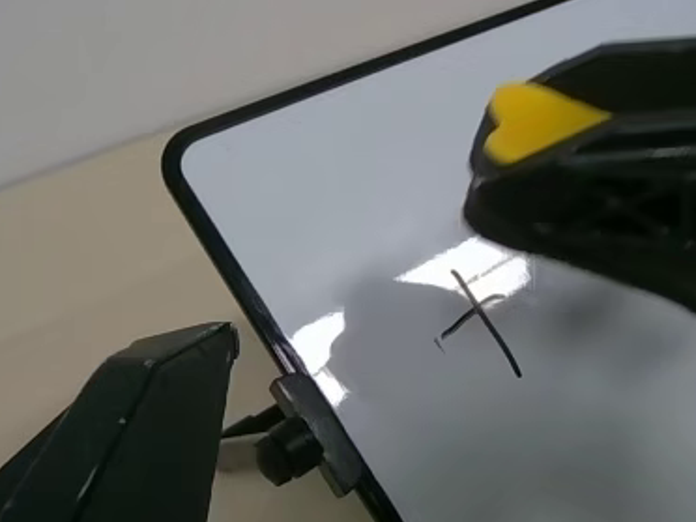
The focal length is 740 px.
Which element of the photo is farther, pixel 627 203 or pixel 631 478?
pixel 631 478

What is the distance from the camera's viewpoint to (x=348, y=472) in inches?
6.99

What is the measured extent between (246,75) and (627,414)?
0.448 metres

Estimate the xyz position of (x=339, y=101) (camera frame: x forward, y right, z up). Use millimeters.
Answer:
(221, -2, 47)

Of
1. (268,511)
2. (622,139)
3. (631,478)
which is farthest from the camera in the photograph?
(268,511)

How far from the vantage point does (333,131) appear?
0.710 feet

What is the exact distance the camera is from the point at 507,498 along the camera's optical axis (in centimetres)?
18.5

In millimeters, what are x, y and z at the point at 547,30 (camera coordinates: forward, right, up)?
(254, 69, 80)

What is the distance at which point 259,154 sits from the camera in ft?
0.681

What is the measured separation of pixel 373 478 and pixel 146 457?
0.372 ft

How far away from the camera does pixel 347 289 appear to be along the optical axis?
198 mm

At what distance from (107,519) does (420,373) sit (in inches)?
5.26

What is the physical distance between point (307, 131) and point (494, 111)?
7.9 centimetres

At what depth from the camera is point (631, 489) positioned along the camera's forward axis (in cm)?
19.3

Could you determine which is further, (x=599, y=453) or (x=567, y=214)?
(x=599, y=453)

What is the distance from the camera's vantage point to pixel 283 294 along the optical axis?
19.3 cm

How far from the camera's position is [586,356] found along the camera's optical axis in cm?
20.7

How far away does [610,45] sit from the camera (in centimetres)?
15.4

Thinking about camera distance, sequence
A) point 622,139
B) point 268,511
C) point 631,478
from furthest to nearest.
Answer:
point 268,511, point 631,478, point 622,139

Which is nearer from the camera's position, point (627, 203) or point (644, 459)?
point (627, 203)

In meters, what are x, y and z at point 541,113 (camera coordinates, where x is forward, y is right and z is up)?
(0.145, 0.039, 0.030)

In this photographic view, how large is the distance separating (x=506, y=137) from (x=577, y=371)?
3.64 inches

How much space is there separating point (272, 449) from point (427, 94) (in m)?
0.119
